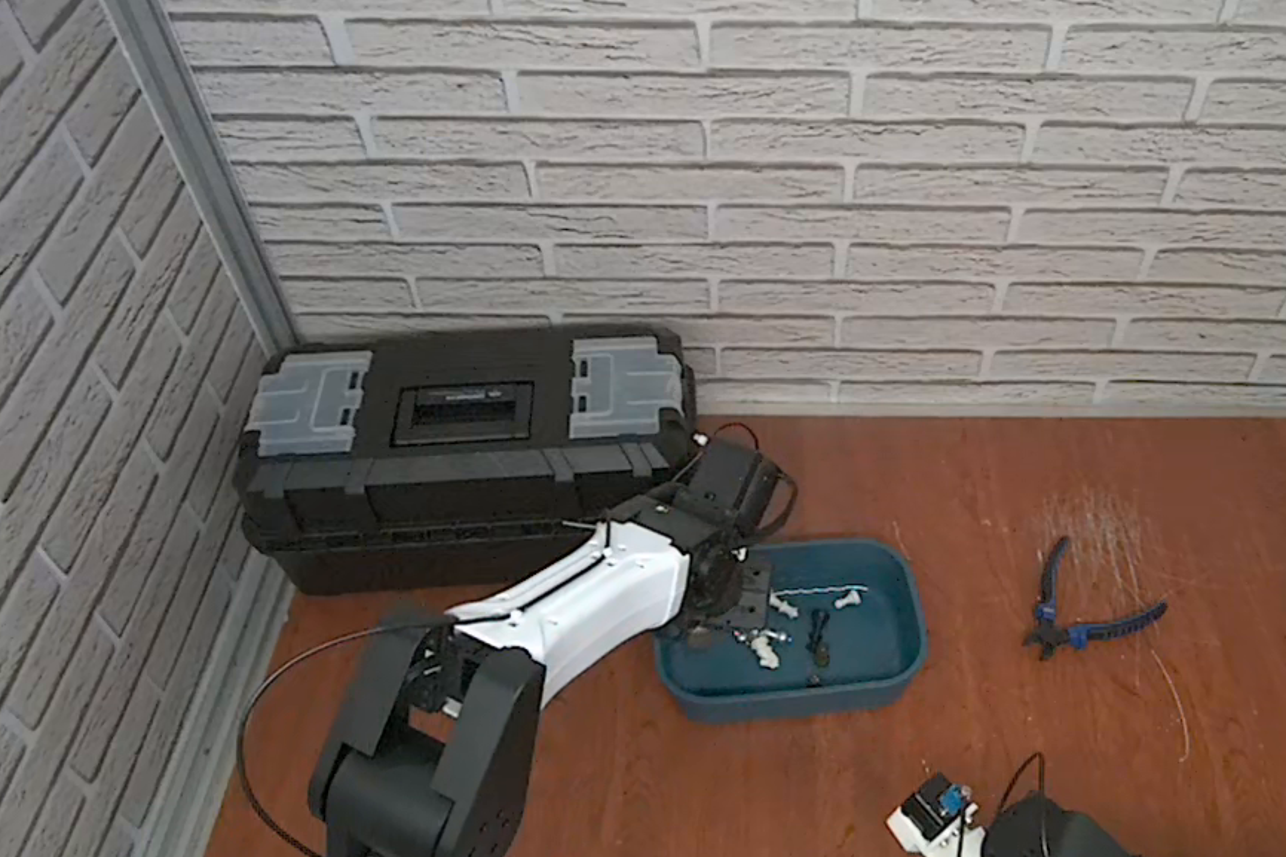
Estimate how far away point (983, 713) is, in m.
0.99
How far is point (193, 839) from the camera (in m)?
0.93
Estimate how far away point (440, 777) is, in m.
0.54
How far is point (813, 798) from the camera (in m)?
0.94
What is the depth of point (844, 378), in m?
1.24
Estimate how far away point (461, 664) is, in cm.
56.0
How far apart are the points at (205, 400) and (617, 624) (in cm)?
63.7
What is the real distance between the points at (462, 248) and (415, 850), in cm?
74.9
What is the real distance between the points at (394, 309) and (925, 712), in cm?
70.3
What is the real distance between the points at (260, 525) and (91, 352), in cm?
19.4
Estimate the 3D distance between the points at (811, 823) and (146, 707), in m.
0.60
